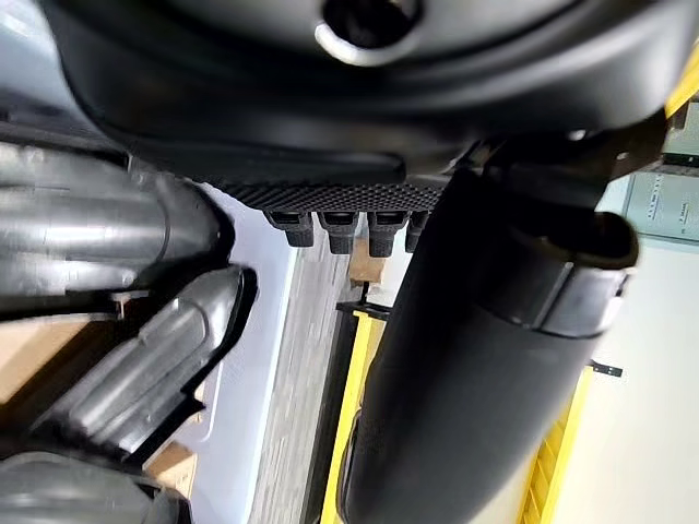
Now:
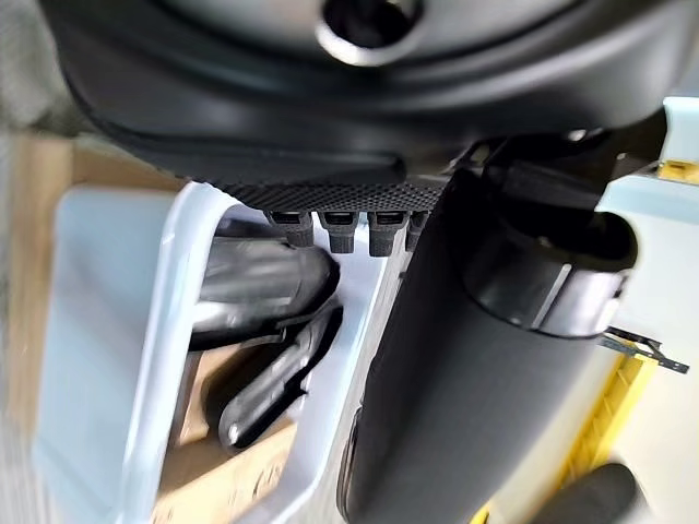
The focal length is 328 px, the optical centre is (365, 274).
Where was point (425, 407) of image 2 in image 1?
on the gripper
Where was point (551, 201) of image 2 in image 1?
on the gripper
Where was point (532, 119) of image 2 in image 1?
on the gripper
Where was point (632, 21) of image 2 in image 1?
on the gripper
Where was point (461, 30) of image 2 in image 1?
on the gripper
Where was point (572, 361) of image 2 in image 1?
on the gripper
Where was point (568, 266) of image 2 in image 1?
on the gripper
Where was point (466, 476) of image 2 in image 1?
on the gripper
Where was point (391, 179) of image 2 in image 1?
on the gripper
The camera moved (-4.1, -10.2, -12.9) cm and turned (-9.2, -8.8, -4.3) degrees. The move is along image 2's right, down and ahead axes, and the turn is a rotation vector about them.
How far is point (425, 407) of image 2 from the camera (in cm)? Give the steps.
Match in image 1: it moves with the camera, so can't triangulate
Depth by eye: about 5.8 cm
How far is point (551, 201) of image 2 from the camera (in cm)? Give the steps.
Match in image 1: it moves with the camera, so can't triangulate
Depth by eye: about 5.2 cm
